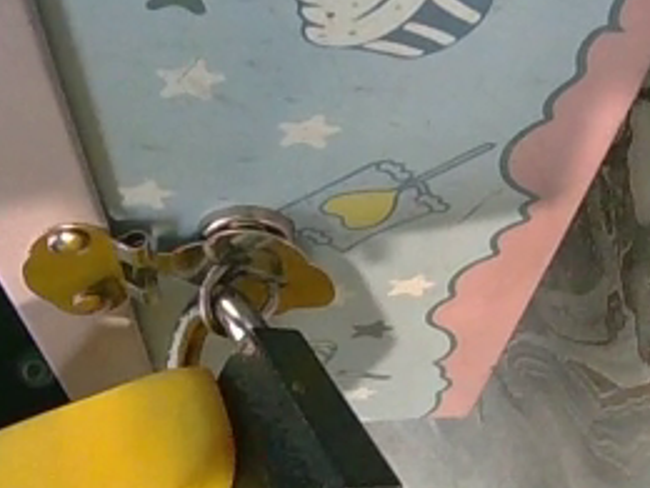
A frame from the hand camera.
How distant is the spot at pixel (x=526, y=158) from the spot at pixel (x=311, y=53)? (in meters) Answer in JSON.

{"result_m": 0.034}

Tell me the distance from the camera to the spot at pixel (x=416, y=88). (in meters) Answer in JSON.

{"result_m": 0.114}

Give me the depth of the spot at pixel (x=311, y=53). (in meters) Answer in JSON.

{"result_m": 0.108}

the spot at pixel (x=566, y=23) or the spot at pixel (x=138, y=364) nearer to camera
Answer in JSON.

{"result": "spot at pixel (x=566, y=23)"}

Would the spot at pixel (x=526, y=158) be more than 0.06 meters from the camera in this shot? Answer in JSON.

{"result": true}

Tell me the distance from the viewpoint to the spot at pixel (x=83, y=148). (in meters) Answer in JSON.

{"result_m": 0.118}

